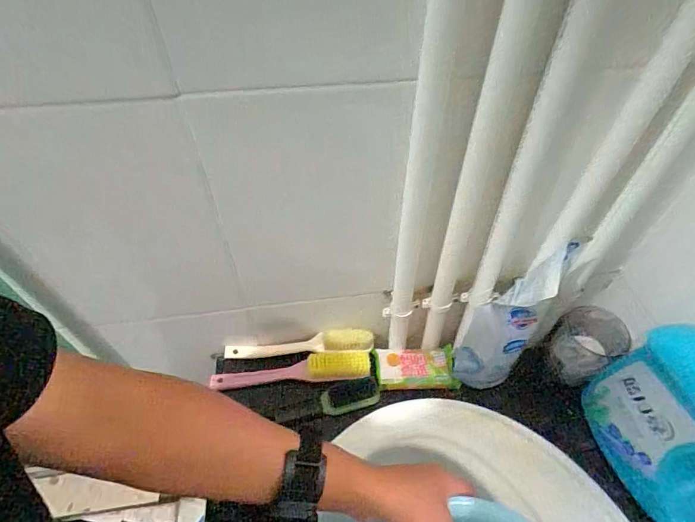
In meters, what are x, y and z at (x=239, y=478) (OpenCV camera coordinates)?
(-0.089, 0.179, 0.341)

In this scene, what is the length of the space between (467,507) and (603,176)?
0.358m

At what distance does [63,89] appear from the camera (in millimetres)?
306

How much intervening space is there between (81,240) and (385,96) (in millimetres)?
342

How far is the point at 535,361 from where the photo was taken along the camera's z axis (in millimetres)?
564

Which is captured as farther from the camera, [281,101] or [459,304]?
[459,304]

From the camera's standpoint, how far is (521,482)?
50.5cm

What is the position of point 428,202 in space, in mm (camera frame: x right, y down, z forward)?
(98, -70, 496)

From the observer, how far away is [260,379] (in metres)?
0.594

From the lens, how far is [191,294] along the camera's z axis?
0.525m

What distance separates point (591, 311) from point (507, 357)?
0.528 feet

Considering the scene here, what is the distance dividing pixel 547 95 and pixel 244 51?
24.5 centimetres

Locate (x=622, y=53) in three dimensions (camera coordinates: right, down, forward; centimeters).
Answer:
(22.0, -16.5, 32.9)

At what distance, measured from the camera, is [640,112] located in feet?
1.197

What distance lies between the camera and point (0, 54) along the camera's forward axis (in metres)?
0.284

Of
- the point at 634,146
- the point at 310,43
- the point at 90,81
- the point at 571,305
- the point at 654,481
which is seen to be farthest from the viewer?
the point at 571,305

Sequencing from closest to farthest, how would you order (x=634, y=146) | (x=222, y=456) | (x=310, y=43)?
1. (x=310, y=43)
2. (x=222, y=456)
3. (x=634, y=146)

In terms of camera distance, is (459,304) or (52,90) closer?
(52,90)

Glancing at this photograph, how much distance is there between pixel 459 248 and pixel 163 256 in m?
0.352

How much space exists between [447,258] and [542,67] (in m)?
0.243

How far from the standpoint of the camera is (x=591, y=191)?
0.433 meters

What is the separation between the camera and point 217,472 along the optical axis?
0.336 m

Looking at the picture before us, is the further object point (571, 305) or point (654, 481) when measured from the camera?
point (571, 305)
